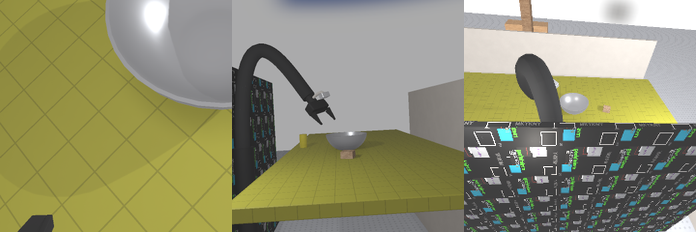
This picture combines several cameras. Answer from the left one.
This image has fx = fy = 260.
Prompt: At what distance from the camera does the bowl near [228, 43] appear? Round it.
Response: That's 23 centimetres.

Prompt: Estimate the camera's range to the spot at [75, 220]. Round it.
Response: Around 23 centimetres.

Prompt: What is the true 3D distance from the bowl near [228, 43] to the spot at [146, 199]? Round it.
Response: Around 16 centimetres, point to point.

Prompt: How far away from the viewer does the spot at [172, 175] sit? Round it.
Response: Close to 22 centimetres.

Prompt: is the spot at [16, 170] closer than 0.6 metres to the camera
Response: yes

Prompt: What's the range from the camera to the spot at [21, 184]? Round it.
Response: Maybe 26 centimetres.

